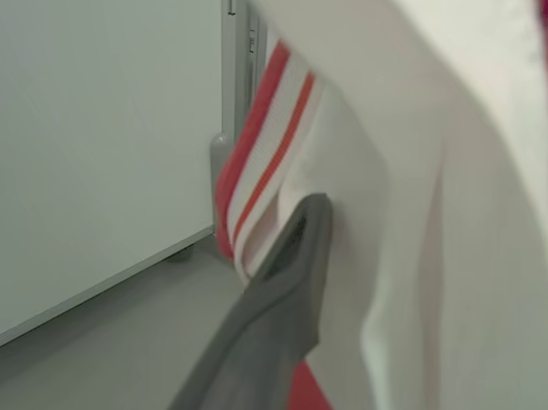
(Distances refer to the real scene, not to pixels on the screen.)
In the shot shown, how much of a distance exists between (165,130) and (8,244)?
23.5 centimetres

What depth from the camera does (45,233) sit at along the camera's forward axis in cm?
69.4

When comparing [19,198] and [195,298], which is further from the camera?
[195,298]

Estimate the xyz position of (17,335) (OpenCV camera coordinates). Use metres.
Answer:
(-0.324, 0.166, 0.735)

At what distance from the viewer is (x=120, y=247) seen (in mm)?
791

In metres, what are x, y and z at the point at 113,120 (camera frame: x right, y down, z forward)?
(-0.199, -0.109, 0.685)

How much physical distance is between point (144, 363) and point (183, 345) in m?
0.055

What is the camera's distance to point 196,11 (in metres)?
0.697

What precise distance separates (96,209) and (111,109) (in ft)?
0.459

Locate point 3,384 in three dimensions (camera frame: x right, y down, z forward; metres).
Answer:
(-0.343, 0.231, 0.742)

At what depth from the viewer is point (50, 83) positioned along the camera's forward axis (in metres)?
0.607

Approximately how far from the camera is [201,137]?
31.93 inches

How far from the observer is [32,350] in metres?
0.789

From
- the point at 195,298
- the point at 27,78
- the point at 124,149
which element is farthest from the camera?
the point at 195,298

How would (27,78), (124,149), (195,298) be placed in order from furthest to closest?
(195,298), (124,149), (27,78)

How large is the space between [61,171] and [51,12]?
18.9 centimetres

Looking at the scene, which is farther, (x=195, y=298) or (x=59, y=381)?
(x=195, y=298)

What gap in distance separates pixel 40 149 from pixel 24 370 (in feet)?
1.038

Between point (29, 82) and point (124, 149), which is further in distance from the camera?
point (124, 149)

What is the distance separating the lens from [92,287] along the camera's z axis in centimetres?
79.0

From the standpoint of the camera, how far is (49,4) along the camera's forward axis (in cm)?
56.6

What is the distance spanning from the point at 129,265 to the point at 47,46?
0.353 meters

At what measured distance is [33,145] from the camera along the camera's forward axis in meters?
0.628
